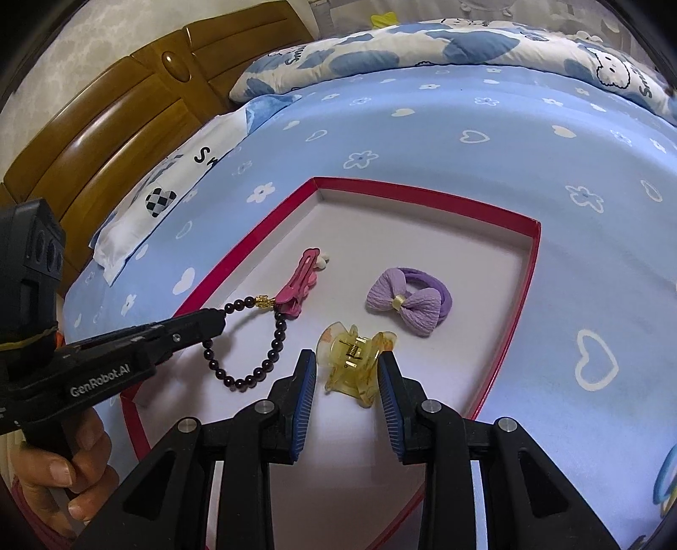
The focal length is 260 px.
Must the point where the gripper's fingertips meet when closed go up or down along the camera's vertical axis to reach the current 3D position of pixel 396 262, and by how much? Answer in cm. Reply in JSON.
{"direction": "up", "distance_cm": 5.6}

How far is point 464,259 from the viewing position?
0.16 metres

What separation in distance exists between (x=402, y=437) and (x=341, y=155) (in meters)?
0.32

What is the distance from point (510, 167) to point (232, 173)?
435 mm

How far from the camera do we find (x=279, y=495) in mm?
109

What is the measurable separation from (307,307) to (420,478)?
0.433ft

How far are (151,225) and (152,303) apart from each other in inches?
11.28

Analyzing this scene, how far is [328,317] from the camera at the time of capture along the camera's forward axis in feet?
0.57

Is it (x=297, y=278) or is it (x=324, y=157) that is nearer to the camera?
(x=297, y=278)

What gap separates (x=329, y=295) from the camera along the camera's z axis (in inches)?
7.21

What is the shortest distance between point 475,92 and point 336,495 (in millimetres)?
562

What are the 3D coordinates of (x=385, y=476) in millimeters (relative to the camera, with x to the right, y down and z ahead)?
(21, 92, 104)

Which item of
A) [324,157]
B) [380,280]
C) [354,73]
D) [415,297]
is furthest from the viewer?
[354,73]

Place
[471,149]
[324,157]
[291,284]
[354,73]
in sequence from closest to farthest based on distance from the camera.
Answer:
[291,284] → [471,149] → [324,157] → [354,73]

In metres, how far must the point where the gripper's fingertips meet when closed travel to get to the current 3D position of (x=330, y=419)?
0.04

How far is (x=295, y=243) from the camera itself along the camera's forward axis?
0.763 ft

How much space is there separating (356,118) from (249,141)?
28.4 centimetres

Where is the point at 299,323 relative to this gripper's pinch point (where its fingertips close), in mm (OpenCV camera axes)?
(-31, -13, 47)

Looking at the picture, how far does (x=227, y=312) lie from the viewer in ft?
0.61

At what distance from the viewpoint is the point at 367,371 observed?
0.13 meters

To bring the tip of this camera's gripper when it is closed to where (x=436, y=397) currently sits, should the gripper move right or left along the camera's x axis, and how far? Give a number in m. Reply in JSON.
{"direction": "right", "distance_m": 0.047}

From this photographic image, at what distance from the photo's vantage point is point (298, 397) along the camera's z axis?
86 mm

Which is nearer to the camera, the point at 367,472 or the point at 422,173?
the point at 367,472

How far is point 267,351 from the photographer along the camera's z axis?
0.17 m

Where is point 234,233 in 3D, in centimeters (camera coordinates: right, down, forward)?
(-12.7, -6.7, 28.2)

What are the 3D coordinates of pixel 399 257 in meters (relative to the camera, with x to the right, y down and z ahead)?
(0.040, -0.024, 0.182)
